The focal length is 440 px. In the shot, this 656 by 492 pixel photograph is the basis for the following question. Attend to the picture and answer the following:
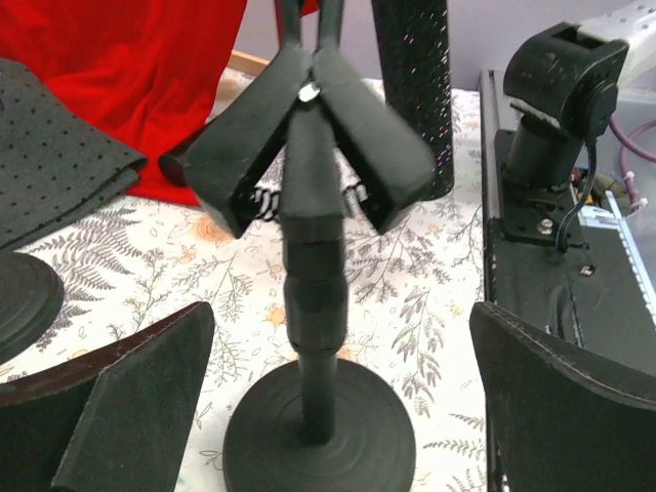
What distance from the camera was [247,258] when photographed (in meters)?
0.372

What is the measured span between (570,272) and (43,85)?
0.544 m

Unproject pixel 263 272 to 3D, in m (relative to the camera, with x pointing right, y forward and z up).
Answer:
(-0.052, 0.362, -0.021)

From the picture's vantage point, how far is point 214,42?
0.482 m

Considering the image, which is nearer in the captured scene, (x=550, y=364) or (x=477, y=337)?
(x=550, y=364)

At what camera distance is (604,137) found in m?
0.525

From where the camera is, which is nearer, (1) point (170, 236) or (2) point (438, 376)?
(2) point (438, 376)

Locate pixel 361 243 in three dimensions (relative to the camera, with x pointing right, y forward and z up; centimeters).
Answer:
(3.0, 38.7, 0.2)

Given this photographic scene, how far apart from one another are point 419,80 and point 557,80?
17.9cm

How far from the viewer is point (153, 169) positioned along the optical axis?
1.490ft

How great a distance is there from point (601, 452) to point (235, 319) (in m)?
0.280

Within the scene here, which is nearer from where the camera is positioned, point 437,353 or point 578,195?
point 437,353

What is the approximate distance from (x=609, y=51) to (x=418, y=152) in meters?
0.345

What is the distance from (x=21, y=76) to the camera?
0.466 metres

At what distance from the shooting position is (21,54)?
0.526 metres

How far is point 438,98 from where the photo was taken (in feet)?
0.795

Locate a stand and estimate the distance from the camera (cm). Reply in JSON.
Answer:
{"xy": [315, 296], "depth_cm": 14.9}

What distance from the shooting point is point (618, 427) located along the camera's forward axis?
6.6cm
